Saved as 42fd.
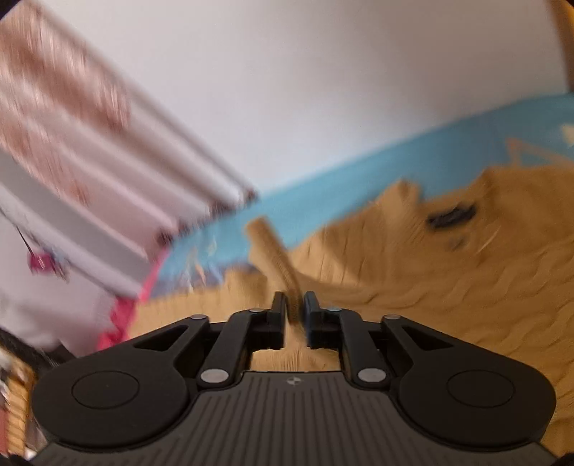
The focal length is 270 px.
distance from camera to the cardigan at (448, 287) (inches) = 7.4
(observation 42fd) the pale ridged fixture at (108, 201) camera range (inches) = 26.3
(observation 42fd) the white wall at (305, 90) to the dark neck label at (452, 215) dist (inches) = 9.2
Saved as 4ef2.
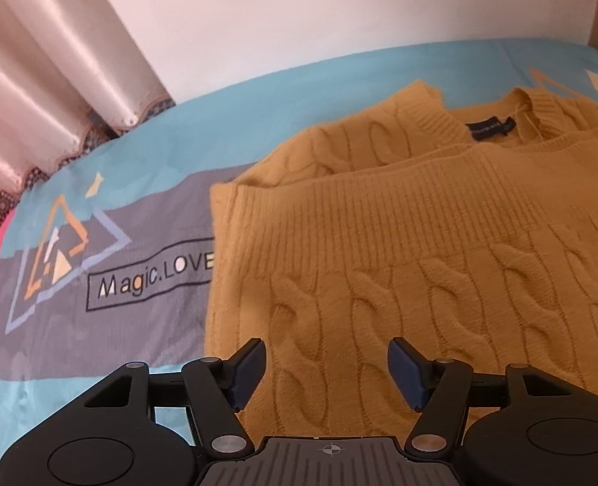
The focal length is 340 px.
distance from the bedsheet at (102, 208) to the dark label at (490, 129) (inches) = 15.7
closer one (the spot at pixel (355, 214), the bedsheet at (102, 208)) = spot at pixel (355, 214)
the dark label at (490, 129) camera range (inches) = 10.3
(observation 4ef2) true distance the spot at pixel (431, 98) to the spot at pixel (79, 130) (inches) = 19.1
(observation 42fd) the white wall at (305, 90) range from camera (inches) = 12.3
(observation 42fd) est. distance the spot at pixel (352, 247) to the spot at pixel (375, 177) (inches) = 4.3
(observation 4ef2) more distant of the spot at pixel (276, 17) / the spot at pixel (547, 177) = spot at pixel (276, 17)
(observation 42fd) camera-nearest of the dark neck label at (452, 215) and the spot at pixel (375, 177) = dark neck label at (452, 215)
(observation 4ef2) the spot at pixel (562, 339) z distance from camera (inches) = 6.2
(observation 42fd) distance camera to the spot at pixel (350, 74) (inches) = 11.0
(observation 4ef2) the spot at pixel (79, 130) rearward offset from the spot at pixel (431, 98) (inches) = 6.3
